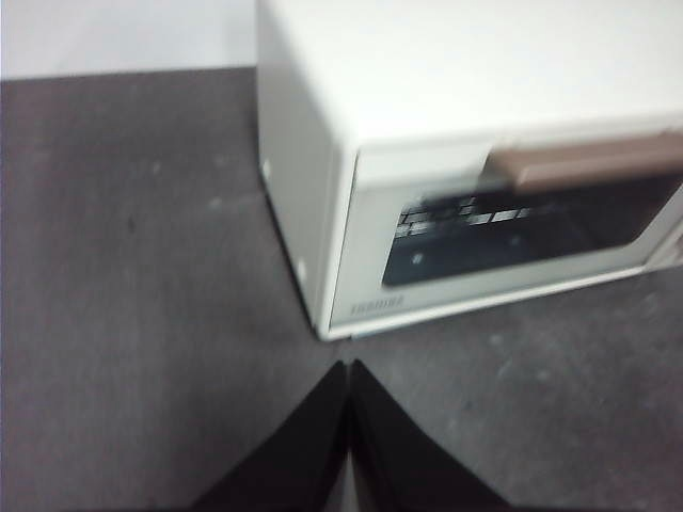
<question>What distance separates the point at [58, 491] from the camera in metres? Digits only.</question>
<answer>0.292</answer>
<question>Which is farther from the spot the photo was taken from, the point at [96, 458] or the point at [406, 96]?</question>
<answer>point at [96, 458]</answer>
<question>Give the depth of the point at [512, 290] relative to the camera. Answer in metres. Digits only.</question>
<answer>0.397</answer>
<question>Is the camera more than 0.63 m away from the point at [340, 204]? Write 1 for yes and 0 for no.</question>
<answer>0</answer>
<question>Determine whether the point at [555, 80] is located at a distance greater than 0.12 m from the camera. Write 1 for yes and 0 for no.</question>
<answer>1</answer>
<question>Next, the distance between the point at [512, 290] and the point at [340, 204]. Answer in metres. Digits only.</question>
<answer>0.206</answer>
